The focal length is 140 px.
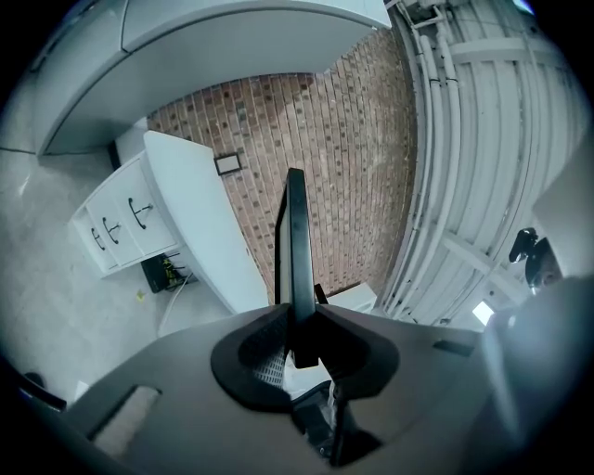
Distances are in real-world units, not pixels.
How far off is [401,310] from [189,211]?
286.9 centimetres

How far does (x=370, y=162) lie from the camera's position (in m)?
1.018

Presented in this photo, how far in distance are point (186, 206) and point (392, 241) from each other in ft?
6.499

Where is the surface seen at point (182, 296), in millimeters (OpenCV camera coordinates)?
(-879, 453, 830)

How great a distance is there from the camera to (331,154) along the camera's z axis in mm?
912

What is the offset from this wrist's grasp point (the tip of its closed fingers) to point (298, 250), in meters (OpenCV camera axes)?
(-0.009, -0.042, 0.001)

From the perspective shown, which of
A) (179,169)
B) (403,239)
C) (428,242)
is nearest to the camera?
(179,169)

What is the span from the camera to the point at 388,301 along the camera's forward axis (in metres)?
2.223

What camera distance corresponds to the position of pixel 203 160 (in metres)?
0.557

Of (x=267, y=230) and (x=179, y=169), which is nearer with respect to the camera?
(x=179, y=169)

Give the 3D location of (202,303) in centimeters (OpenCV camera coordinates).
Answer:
(-65.0, 45.5, 78.4)

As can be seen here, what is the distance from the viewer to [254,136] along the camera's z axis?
0.736 m

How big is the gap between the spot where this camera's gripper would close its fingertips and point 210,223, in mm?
564

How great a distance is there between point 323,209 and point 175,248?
3.221 feet

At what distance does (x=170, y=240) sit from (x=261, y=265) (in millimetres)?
878

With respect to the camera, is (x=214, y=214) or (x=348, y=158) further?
(x=348, y=158)

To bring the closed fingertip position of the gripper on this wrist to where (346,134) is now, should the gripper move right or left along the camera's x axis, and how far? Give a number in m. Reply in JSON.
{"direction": "right", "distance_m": 0.333}

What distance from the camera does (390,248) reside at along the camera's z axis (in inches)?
65.45

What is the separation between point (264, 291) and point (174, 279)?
2.490ft

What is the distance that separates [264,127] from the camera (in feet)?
2.374

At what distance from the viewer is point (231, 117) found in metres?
0.637

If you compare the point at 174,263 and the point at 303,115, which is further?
the point at 174,263

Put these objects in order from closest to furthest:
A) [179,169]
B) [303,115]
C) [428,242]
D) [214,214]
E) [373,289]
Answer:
[179,169]
[214,214]
[303,115]
[428,242]
[373,289]

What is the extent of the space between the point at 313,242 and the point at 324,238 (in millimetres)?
109

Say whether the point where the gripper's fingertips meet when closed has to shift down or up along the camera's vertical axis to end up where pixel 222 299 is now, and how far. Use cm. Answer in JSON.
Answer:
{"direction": "down", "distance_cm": 20.1}

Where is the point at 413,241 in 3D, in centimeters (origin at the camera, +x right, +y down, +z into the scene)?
(144.4, 6.9, 150.2)

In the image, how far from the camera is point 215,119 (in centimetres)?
61.4
